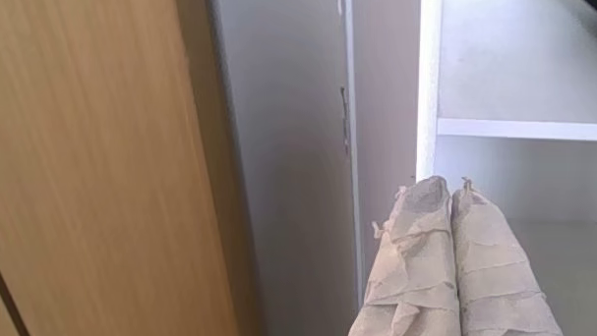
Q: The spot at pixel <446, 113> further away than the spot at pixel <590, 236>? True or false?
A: false
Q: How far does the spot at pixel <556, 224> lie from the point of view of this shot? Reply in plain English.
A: The estimated depth of the spot at pixel <556, 224> from the camera is 42.3 in.
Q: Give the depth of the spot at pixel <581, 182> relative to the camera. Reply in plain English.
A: The z-distance from the camera to the spot at pixel <581, 182> is 41.2 in.
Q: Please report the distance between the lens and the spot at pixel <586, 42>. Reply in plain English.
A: From the viewpoint of this photo, the spot at pixel <586, 42> is 25.8 in away.
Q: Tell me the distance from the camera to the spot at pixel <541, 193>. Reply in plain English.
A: From the lens, the spot at pixel <541, 193> is about 42.1 in away.
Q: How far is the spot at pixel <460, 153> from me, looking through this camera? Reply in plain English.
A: Relative to the camera, the spot at pixel <460, 153> sits at a depth of 40.6 in.
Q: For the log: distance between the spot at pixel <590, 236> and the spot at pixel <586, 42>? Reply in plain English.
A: The direct distance between the spot at pixel <590, 236> and the spot at pixel <586, 42> works out to 19.8 in.
